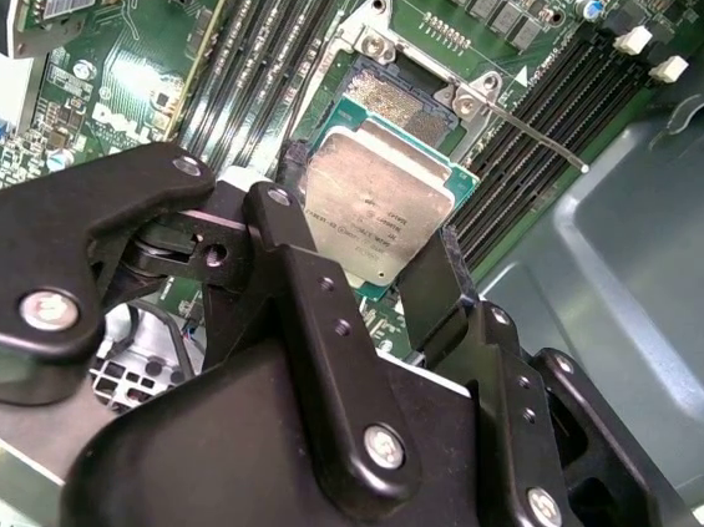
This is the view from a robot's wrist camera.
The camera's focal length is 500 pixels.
depth reading for the surface at <642, 293>: 7 inches
viewer distance to the surface at <153, 100>: 8 inches
camera-to-surface at <527, 99> distance: 8 inches
measured depth of the surface at <508, 465>: 3 inches
the surface at <347, 254> distance from viewpoint: 6 inches
